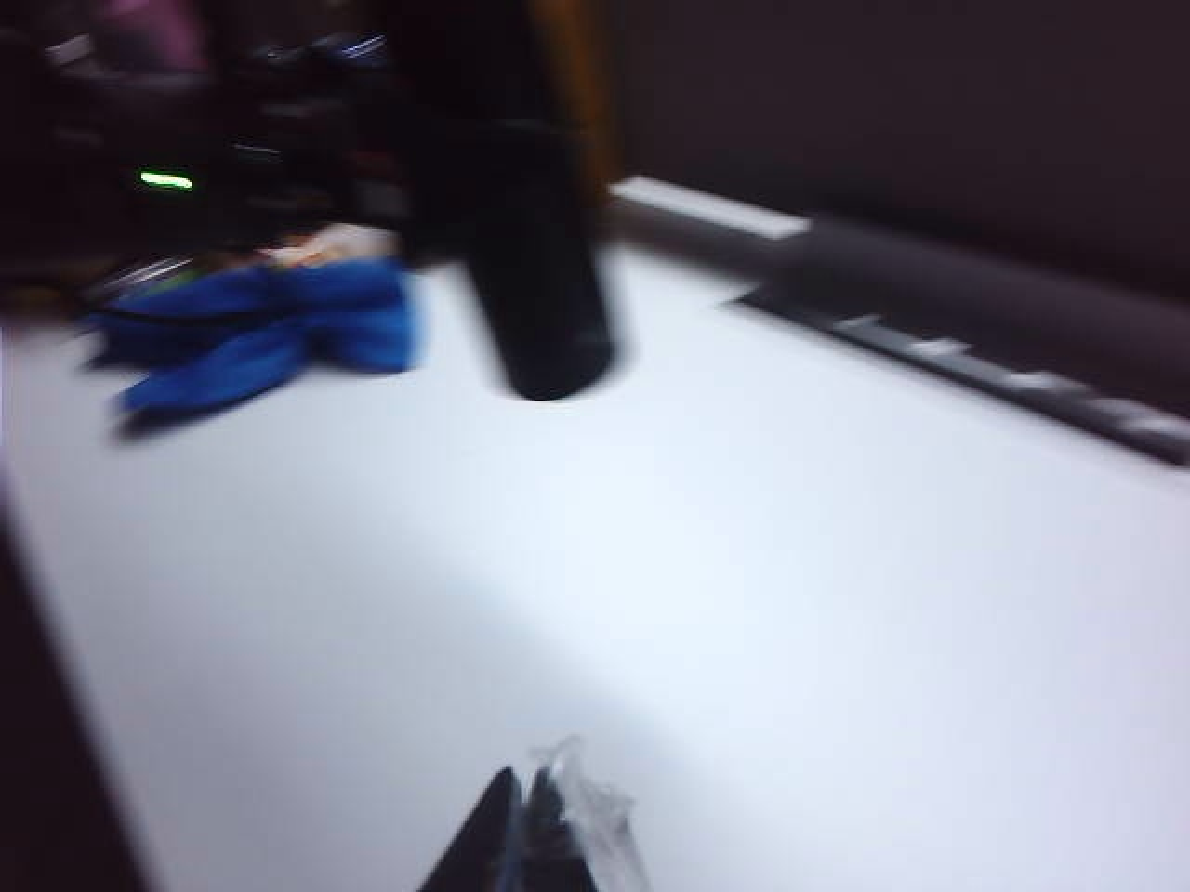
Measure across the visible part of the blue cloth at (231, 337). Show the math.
Actual size ≈ 29.7 cm
Edges: (107, 362), (408, 302)
Apparent size = sqrt((408 - 107)^2 + (362 - 302)^2) = 307 px
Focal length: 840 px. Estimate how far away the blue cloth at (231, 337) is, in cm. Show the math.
Distance = focal length * actual size / apparent size = 840 * 29.7 / 307 = 81.3 cm
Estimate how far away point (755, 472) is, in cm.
55.0
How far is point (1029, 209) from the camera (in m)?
0.612
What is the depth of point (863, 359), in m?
0.639
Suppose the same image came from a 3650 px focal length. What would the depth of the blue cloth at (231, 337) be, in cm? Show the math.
Distance = focal length * actual size / apparent size = 3650 * 29.7 / 307 = 353.1 cm
